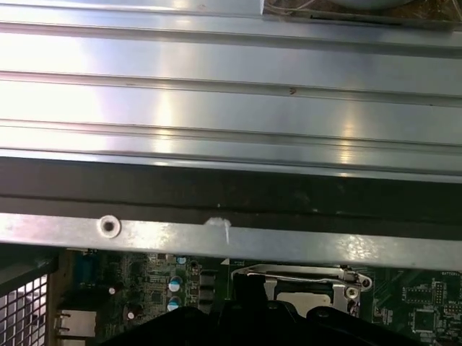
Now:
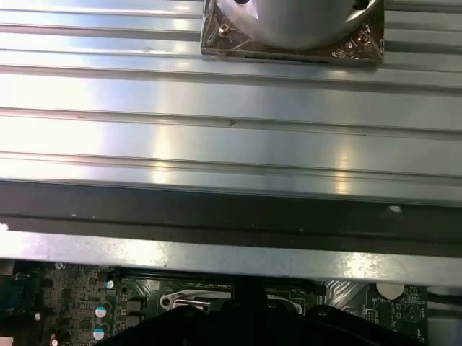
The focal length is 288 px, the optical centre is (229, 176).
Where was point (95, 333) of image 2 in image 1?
[169, 306]
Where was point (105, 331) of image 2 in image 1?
[177, 303]
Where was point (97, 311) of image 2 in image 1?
[171, 285]
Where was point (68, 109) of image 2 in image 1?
[116, 75]
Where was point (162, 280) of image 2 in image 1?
hidden
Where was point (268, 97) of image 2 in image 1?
[332, 63]
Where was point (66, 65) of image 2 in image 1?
[111, 24]
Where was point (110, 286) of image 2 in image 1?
[182, 260]
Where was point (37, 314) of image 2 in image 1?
[112, 289]
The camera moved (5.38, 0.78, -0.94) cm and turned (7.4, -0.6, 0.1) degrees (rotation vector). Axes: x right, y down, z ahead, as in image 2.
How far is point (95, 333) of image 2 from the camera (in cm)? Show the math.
Match in image 1: (169, 306)
Lens distortion: small
With the camera's turn undone = (169, 306) rotated by (-7.4, 0.6, -0.1) degrees = (168, 354)
Shift in x = 168 − 95 = 73 px
Pixels from centre = 168 − 229 = -61 px
Depth = (focal length × move right − pixels from centre × move ahead) / shift = (288 × 5.38 − (-61) × (-0.94)) / 73 = (1549.44 − 57.34) / 73 = 1492.1 / 73 = 20.4 cm
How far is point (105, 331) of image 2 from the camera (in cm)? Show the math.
Match in image 1: (177, 303)
Lens distortion: small
With the camera's turn undone = (177, 303) rotated by (-7.4, 0.6, -0.1) degrees = (177, 350)
Shift in x = 177 − 105 = 72 px
Pixels from centre = 177 − 229 = -52 px
Depth = (focal length × move right − pixels from centre × move ahead) / shift = (288 × 5.38 − (-52) × (-0.94)) / 72 = (1549.44 − 48.88) / 72 = 1500.56 / 72 = 20.8 cm
